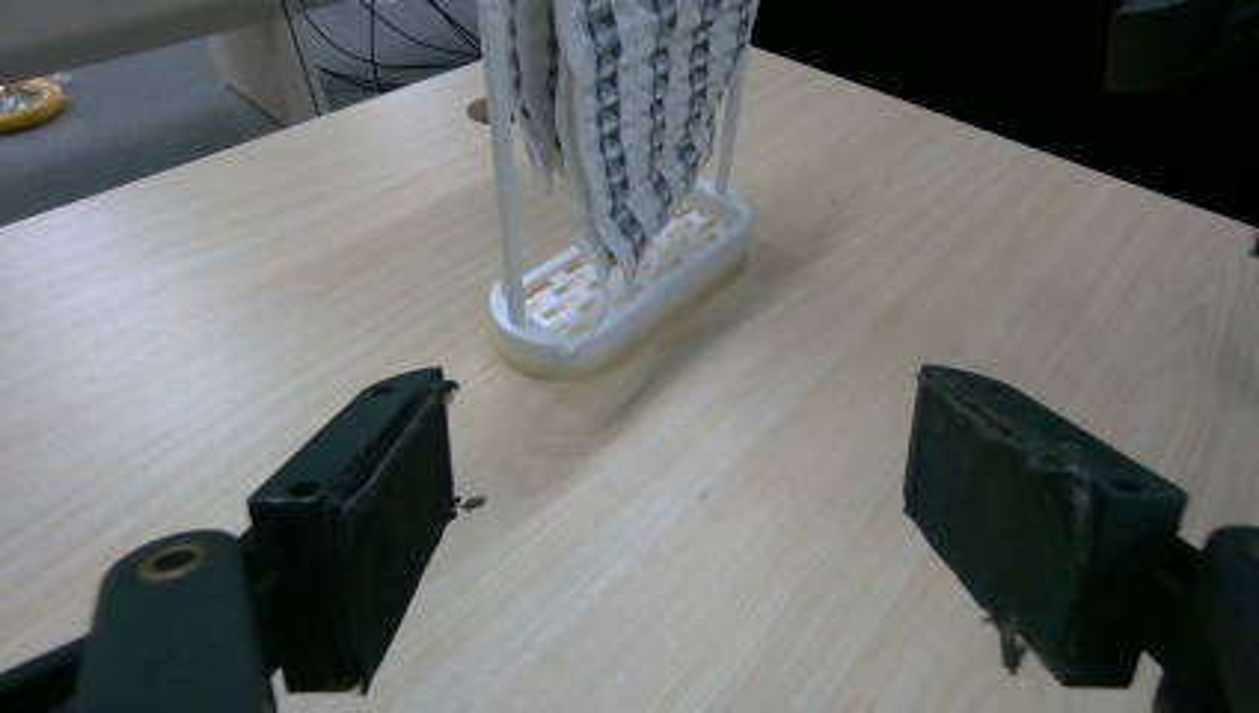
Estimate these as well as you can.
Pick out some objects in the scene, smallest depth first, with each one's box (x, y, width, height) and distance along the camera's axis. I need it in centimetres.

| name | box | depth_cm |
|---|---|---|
| gray patterned cloth | [502, 0, 258, 279] | 22.6 |
| white plastic rack | [478, 0, 273, 377] | 31.4 |

